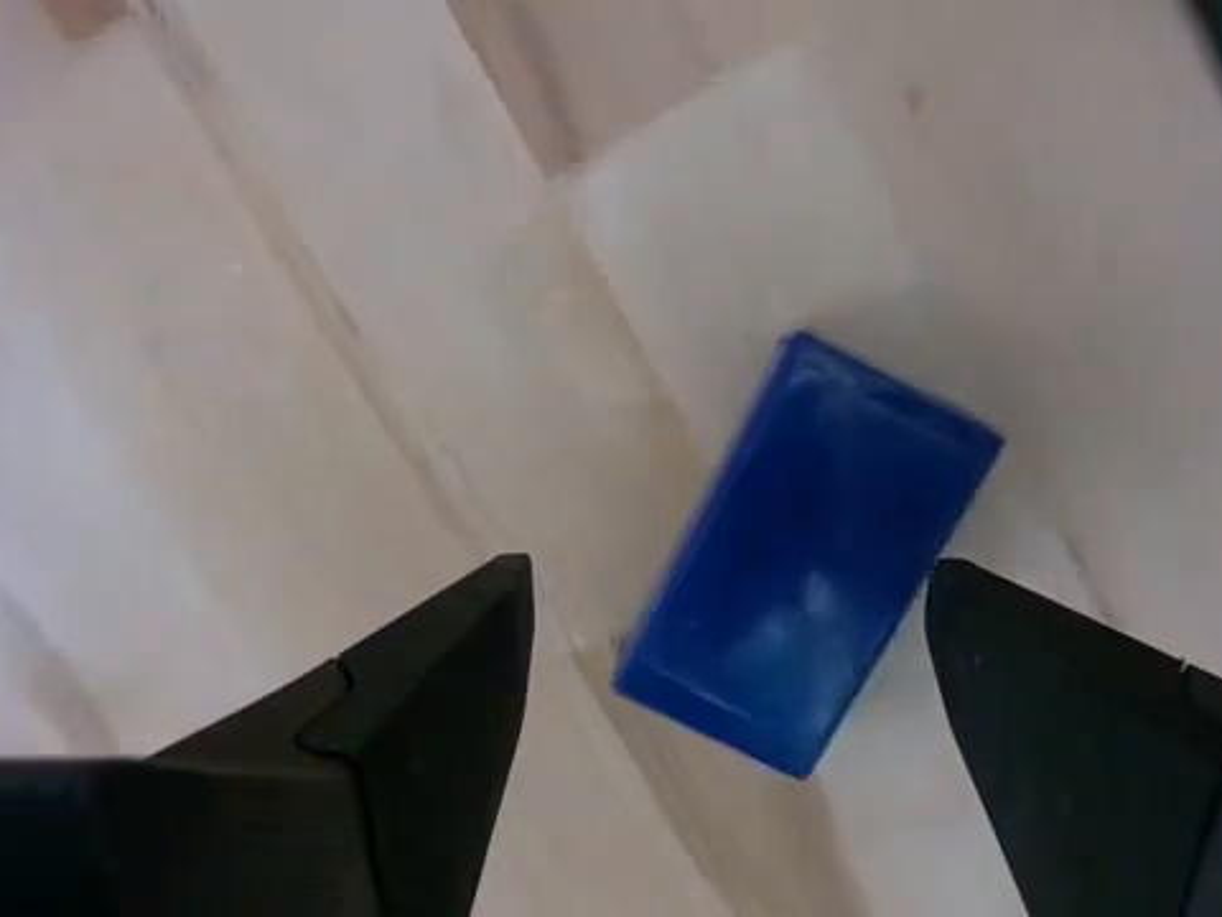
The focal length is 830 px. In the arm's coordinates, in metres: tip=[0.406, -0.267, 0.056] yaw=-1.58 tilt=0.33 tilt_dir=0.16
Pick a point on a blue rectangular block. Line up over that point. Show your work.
Blue rectangular block: at (805, 551)
Going straight down, the gripper lands at: (727, 587)
Offset right in the picture ~ 0.012 m
Offset up in the picture ~ 0.006 m
Picture right, in the arm's axes = (cos(yaw), sin(yaw)) = (cos(-1.58), sin(-1.58)) = (-0.009, -1.000)
Picture up, in the arm's axes = (-sin(yaw), cos(yaw)) = (1.000, -0.009)
Move = offset right * picture right + offset up * picture up = 0.012 * (-0.009, -1.000) + 0.006 * (1.000, -0.009) = (0.006, -0.012) m
Target = tip + move = (0.406, -0.267) + (0.006, -0.012) = (0.412, -0.279) m
Length of the move = sqrt(0.006**2 + (-0.012)**2) = 0.013 m
Lined up already (within 0.02 m)? 0.013 < 0.02, so yes
